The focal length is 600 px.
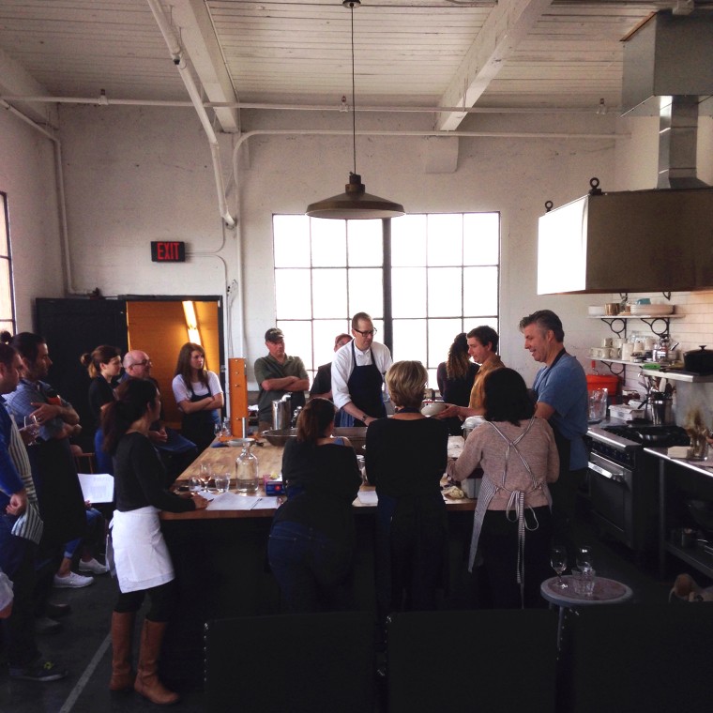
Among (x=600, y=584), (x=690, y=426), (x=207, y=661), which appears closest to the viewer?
(x=207, y=661)

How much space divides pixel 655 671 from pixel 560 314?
17.1 feet

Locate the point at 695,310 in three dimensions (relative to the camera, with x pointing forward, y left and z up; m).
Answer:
(4.77, -2.71, 0.37)

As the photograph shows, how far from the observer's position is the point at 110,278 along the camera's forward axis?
20.2 feet

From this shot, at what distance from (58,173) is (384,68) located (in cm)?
341

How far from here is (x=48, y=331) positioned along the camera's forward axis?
556cm

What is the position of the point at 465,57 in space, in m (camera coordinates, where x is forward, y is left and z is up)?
(4.88, -0.89, 2.44)

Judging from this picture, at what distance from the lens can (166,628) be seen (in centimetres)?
282

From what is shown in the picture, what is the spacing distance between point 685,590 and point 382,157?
4.88 meters

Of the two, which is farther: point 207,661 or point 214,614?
point 214,614

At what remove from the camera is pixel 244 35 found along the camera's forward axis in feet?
14.6

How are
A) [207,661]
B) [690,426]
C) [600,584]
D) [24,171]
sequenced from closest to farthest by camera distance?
[207,661] → [600,584] → [690,426] → [24,171]

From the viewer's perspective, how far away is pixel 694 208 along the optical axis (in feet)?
8.80

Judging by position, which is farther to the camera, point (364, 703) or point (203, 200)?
point (203, 200)

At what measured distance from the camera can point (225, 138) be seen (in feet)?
20.1

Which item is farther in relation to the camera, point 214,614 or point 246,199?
point 246,199

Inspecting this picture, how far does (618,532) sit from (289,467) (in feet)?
10.1

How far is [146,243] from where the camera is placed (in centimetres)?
618

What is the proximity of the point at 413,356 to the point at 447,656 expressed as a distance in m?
5.13

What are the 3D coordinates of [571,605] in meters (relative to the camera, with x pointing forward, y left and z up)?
(2.29, -0.83, -0.96)

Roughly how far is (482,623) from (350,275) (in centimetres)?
516

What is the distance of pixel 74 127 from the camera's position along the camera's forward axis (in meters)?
6.04

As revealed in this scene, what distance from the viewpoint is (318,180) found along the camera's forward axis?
6246 millimetres
